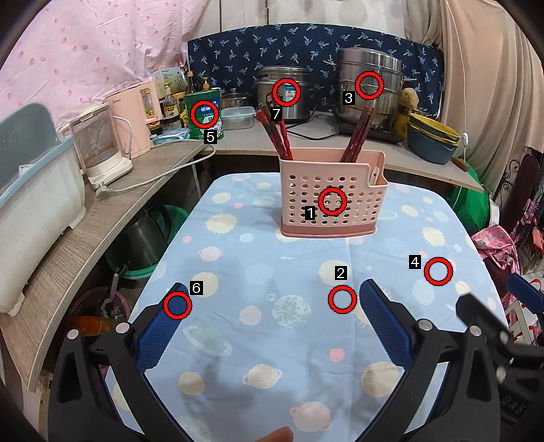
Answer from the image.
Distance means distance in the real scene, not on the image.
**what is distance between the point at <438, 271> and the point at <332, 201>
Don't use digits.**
Twenty-four centimetres

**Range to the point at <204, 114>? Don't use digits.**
Sixty centimetres

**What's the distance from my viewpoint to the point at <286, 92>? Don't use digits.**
Seventy-three centimetres

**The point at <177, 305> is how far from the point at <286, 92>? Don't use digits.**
Eighty-six centimetres

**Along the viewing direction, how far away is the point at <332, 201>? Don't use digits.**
Thirty-three centimetres

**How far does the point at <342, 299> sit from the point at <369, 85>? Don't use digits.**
Seventy-one centimetres

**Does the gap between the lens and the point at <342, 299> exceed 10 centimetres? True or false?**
True

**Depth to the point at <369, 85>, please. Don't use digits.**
Fifty-seven centimetres

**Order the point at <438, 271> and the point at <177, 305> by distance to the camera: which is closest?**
The point at <177, 305>

